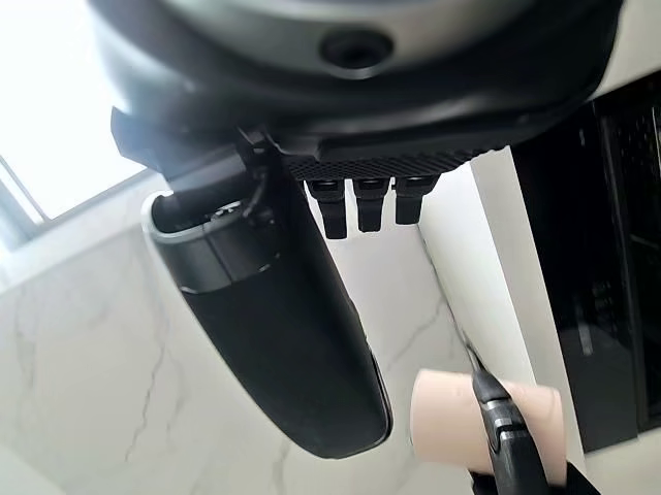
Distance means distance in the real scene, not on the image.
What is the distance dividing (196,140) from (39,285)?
39.76 inches

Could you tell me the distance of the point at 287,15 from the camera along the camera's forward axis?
3.7 centimetres

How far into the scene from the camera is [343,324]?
0.076 metres

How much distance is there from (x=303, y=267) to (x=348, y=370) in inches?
1.21

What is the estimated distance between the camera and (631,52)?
26.9cm

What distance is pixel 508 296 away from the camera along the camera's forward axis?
12.13 inches

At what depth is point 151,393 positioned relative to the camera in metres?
0.845

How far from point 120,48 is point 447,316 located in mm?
885

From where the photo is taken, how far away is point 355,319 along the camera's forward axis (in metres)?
0.083

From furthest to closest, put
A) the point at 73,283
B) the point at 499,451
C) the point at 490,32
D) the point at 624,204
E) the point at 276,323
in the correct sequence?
the point at 73,283 → the point at 624,204 → the point at 499,451 → the point at 276,323 → the point at 490,32

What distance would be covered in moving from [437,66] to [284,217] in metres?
0.036

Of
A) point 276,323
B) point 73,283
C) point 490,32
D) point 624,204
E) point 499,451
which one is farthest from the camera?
point 73,283

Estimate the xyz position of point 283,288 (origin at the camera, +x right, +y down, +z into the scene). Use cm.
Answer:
(-1.0, 0.7, 6.5)

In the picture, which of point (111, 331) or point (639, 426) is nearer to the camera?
point (639, 426)

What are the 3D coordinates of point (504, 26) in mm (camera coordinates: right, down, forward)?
(22, -29, 39)

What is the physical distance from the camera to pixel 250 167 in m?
0.057

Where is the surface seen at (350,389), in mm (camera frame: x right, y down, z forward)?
(5, 35, 81)

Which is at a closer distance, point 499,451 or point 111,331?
point 499,451

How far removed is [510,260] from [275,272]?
0.294 metres

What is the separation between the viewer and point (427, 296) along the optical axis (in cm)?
82.7

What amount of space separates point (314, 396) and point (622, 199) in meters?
0.401

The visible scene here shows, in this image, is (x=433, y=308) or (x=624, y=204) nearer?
(x=624, y=204)

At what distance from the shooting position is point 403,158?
0.069 metres
